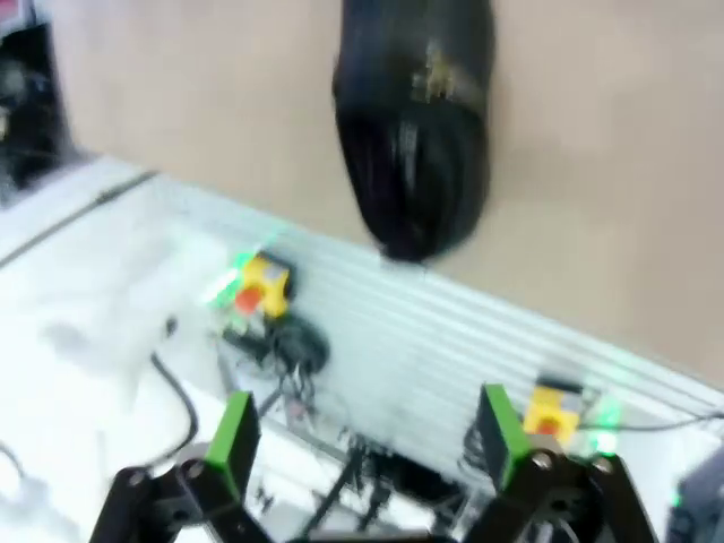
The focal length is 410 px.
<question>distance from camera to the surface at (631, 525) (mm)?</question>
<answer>76</answer>
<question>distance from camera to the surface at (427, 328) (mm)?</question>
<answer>607</answer>
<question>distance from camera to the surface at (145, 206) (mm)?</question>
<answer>879</answer>
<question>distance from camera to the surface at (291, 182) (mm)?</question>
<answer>382</answer>
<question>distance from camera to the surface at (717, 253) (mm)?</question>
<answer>216</answer>
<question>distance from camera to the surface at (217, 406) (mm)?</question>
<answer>996</answer>
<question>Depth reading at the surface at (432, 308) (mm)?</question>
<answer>578</answer>
